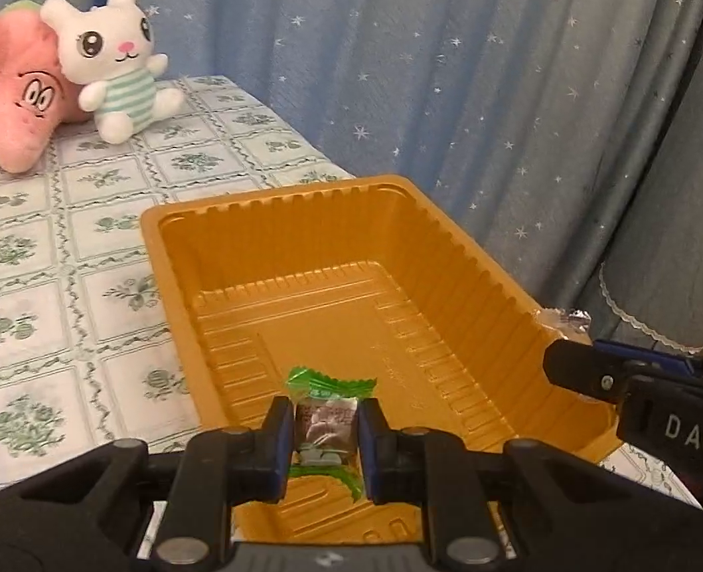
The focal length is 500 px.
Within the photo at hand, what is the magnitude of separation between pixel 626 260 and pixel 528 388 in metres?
1.002

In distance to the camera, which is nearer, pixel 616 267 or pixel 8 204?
pixel 8 204

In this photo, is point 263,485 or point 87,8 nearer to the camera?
point 263,485

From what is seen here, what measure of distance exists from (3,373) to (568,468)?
317 mm

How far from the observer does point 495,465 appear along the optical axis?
0.094 m

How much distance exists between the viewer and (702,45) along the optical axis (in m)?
0.799

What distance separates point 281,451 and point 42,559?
0.059m

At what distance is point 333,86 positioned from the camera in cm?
84.6

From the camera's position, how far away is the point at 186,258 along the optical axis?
32.6cm

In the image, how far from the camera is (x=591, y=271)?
1230 mm

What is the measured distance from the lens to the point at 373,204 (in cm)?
38.9

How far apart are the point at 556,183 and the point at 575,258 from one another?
0.895 feet

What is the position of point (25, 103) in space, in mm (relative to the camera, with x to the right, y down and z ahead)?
(-344, -196, 419)

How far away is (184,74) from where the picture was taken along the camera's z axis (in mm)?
685

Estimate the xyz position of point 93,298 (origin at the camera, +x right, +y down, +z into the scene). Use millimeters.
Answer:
(-184, 9, 323)

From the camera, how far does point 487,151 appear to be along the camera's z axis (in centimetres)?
107.1

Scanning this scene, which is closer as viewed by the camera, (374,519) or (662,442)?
(662,442)
